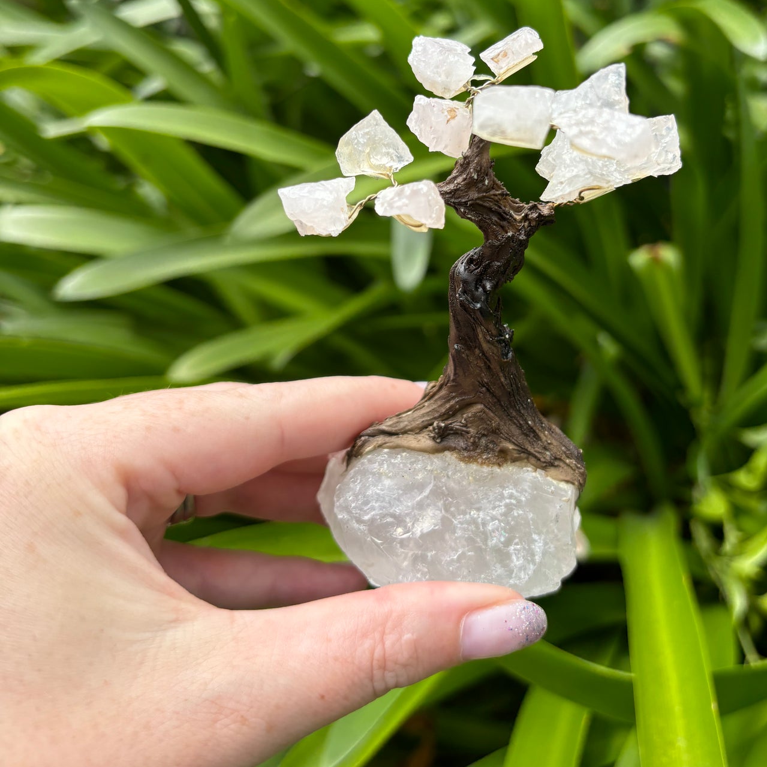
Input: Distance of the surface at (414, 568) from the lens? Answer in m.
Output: 0.216m.
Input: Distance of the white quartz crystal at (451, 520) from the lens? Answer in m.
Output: 0.210m.
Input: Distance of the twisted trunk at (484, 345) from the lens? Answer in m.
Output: 0.199m.
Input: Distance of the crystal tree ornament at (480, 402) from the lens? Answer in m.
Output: 0.204m.
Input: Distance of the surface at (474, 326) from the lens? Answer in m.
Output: 0.196m.
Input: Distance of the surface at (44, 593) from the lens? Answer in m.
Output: 0.177m.
